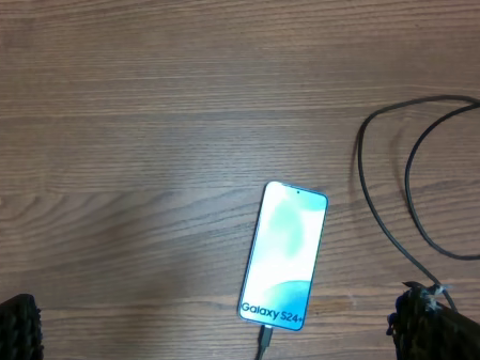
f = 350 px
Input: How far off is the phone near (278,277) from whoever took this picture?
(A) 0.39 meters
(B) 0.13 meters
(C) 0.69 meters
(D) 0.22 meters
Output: A
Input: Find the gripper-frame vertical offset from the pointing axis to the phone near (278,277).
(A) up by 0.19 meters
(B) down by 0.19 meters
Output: B
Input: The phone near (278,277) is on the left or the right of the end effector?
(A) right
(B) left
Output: A
